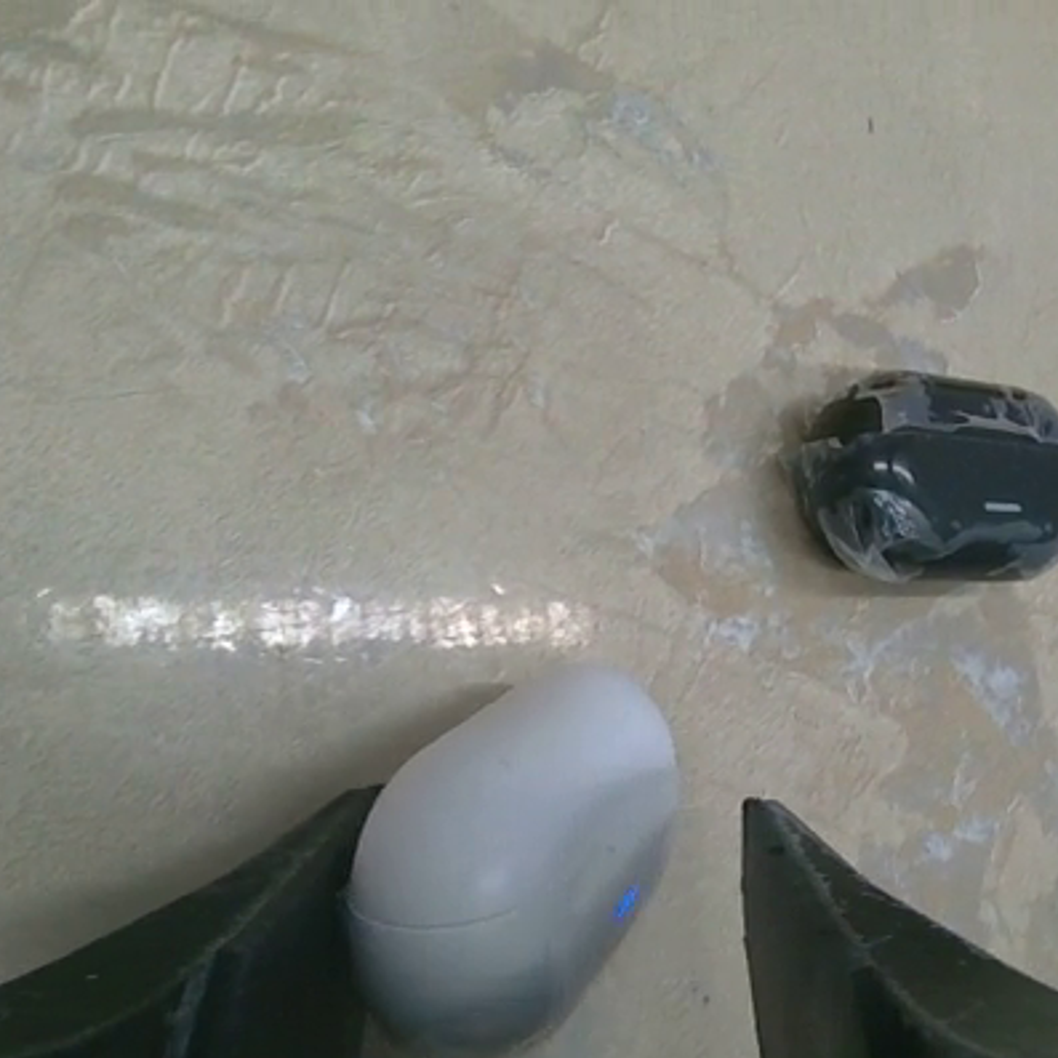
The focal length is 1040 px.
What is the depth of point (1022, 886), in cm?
22.2
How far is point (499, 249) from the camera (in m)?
0.170
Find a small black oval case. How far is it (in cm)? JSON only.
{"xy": [926, 473], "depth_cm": 18.4}
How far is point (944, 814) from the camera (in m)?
0.212
